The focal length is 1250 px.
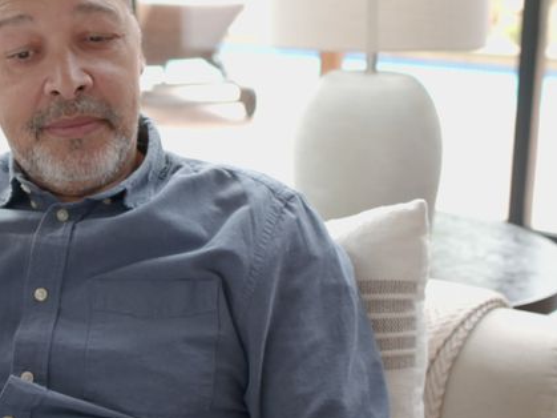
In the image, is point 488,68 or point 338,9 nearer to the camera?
point 338,9

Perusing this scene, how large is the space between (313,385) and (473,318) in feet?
1.04

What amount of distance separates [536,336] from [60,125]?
22.7 inches

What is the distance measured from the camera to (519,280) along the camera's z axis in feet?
6.79

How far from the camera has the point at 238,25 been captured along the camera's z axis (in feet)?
14.6

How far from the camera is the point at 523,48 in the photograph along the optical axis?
149 inches

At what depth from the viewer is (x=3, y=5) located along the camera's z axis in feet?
4.49

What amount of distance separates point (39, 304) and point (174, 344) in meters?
0.15

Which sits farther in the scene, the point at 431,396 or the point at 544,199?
the point at 544,199

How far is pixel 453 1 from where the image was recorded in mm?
2202

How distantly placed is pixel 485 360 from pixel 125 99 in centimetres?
49

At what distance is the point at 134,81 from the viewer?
4.66ft

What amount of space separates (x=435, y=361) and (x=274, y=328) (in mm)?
254

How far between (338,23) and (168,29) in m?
2.47

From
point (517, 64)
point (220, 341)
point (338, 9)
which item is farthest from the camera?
point (517, 64)

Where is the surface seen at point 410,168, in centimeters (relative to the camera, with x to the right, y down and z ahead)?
(22, -7, 220)

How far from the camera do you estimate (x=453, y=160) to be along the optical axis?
4.11 meters

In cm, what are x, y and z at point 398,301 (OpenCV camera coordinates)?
(13, 10, 138)

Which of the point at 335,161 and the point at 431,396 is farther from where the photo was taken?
the point at 335,161

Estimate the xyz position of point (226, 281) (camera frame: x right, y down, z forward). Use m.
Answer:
(-0.05, 0.07, 1.30)

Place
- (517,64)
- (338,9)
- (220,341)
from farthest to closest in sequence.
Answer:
1. (517,64)
2. (338,9)
3. (220,341)

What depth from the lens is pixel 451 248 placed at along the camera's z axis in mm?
2270

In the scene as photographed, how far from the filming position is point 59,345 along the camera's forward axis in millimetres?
1274
